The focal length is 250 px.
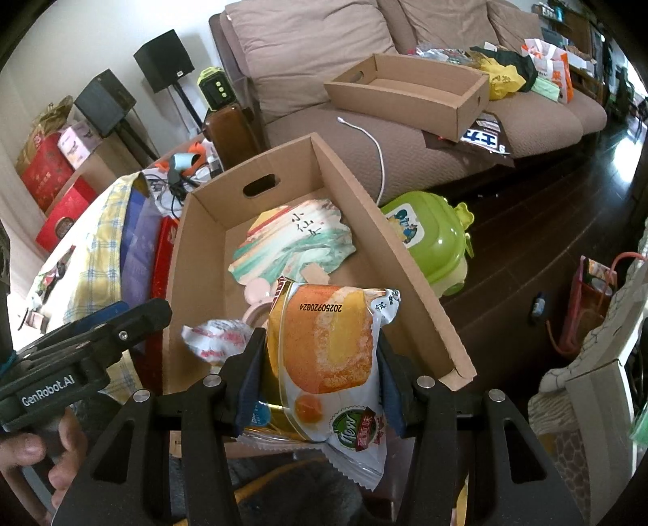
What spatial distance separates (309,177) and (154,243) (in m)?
0.281

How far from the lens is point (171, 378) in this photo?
183 mm

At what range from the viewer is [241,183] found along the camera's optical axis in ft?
1.260

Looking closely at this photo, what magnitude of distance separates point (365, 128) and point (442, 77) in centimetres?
29.3

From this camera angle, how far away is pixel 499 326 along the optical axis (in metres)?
0.547

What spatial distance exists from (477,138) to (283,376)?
58.3 cm

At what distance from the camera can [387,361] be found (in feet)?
0.281

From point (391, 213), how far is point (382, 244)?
285mm

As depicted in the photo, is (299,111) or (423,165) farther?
(299,111)

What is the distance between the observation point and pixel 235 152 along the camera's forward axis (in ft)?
1.329

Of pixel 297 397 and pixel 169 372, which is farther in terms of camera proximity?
pixel 169 372

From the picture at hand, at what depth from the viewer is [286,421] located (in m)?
0.085

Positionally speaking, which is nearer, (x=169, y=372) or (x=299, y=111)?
(x=169, y=372)

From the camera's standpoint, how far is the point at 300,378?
89mm

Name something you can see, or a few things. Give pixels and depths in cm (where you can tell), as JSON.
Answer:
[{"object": "brown sofa", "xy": [324, 53]}, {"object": "orange cake packet", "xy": [324, 344], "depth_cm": 9.4}, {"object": "green plastic container", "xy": [429, 239], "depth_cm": 40.0}]

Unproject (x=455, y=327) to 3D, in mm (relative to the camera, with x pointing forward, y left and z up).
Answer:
(595, -376, -161)

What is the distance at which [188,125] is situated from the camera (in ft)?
2.842

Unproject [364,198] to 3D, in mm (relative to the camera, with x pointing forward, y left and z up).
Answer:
(234, -46, 68)
